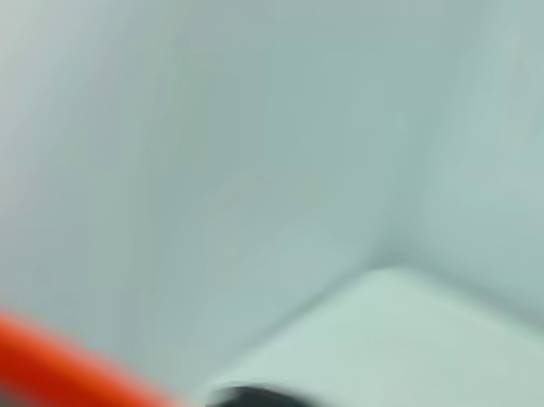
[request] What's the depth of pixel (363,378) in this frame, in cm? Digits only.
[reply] 76.8
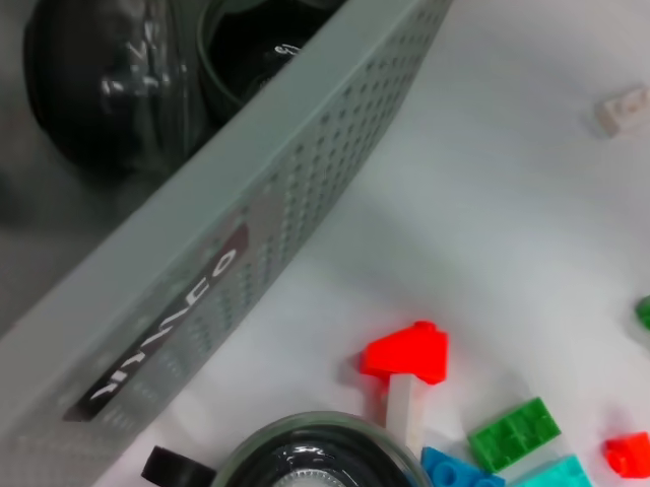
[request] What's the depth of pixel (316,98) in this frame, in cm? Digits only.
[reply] 10.9
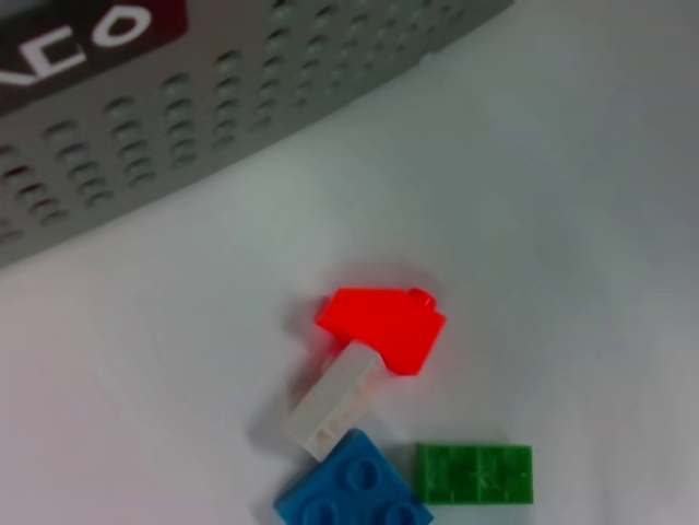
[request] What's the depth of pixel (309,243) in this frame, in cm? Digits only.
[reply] 19.5
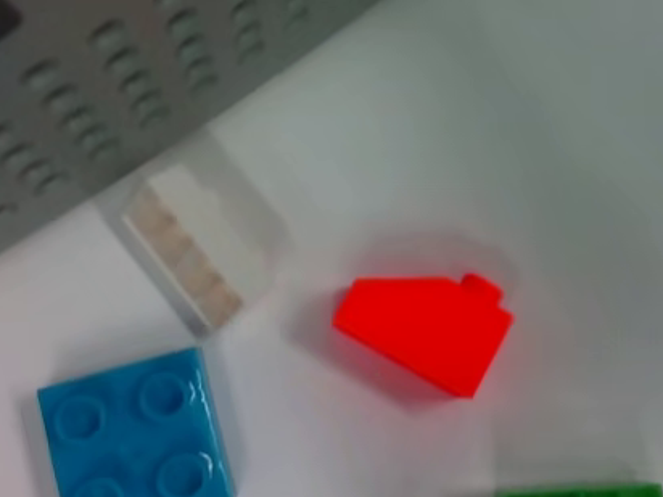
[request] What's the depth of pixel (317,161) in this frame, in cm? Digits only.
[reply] 20.8
